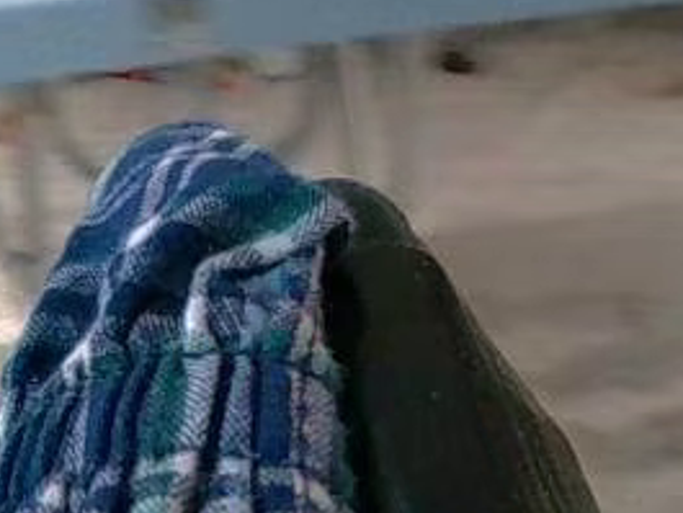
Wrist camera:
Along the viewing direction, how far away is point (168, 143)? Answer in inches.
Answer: Roughly 4.1 in
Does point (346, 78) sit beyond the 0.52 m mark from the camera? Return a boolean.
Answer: True
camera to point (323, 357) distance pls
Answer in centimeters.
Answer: Roughly 7.3 cm
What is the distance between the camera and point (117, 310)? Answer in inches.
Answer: Roughly 2.9 in
